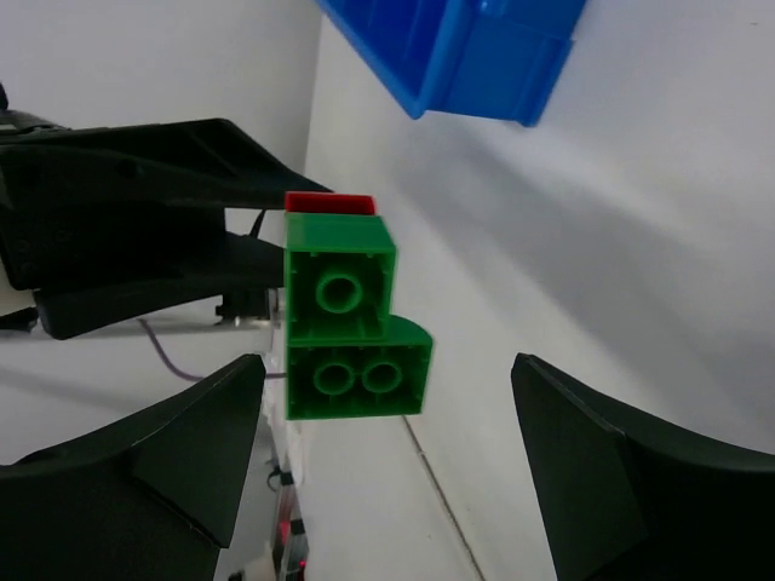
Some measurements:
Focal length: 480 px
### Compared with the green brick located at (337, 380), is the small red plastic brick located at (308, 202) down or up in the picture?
Up

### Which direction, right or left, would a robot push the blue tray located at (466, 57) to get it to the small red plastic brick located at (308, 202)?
Left

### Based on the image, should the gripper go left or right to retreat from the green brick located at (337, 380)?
Right

